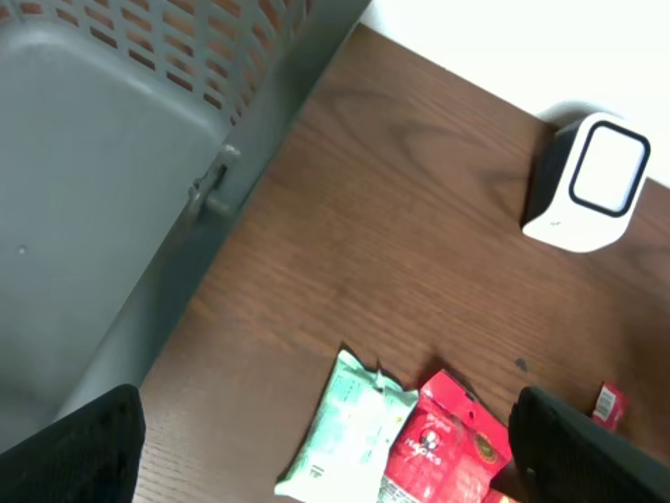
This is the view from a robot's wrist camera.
- Along the gripper's pointing direction, how far is the fingertip plane from the package near (x=365, y=409) in millimeters?
- Around 226 mm.
- Need to know: does aligning with the package near (x=365, y=409) require a leftward move of the jaws? Write 1 for yes and 0 for no.
- 0
